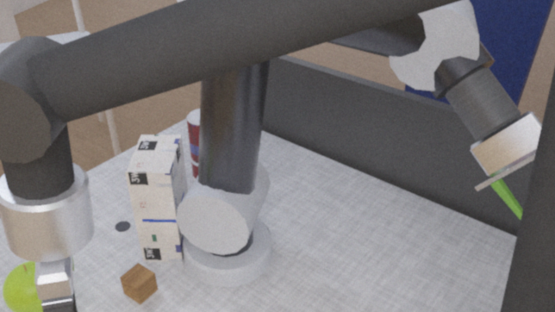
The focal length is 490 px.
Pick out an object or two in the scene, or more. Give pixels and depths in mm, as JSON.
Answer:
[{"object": "box", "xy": [158, 196], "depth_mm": 651}, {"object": "block", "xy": [139, 283], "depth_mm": 644}]

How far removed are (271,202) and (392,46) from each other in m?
0.365

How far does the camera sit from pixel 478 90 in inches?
23.07

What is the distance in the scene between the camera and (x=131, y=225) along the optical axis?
0.789 metres

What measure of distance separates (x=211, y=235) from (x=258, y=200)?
78 millimetres

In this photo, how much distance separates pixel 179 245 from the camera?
70.2 cm

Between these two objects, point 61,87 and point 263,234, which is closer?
point 61,87

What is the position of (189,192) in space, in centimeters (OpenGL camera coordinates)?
(-11.6, -4.8, -63.8)

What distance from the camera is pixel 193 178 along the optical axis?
2.892 feet

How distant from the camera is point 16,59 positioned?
30.7 centimetres

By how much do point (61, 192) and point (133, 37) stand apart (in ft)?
0.465

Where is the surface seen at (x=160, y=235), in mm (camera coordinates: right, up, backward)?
(-167, -114, -692)

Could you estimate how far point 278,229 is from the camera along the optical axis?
787 millimetres

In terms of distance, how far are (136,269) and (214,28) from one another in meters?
0.480

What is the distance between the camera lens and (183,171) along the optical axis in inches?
28.70

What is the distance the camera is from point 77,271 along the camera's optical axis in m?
0.703
